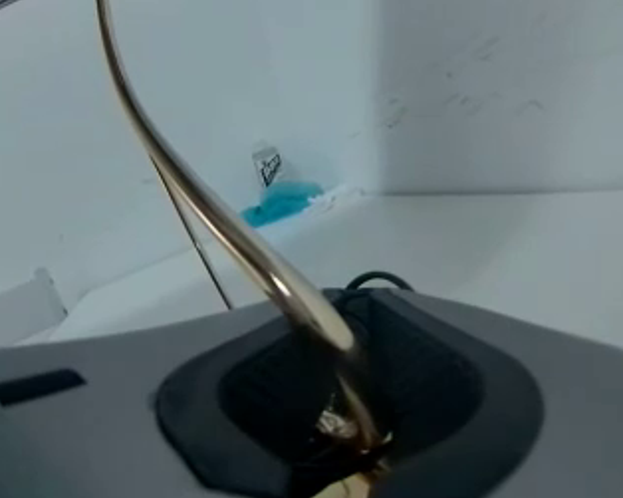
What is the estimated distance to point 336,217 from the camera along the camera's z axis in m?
0.505

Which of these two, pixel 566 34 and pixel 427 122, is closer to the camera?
pixel 566 34

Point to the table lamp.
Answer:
[203,199]

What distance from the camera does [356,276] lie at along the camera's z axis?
11.94 inches

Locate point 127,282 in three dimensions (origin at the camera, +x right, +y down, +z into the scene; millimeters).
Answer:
(-370, 85, 597)

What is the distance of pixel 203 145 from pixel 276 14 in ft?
1.143

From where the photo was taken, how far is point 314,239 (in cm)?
45.4

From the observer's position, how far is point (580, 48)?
154mm

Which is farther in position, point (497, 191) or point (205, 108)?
point (205, 108)

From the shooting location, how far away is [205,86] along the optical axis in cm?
62.5

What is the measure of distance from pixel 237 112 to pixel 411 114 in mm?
460

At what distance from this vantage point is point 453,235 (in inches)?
11.46

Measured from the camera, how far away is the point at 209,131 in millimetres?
654

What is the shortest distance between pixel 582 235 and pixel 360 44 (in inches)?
15.69

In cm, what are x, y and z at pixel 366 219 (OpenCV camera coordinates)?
(8.0, -4.2, 44.1)

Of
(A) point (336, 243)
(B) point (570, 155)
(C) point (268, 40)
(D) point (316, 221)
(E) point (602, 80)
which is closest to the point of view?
(E) point (602, 80)

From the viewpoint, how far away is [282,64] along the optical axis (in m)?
0.600

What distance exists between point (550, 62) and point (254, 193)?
2.127ft
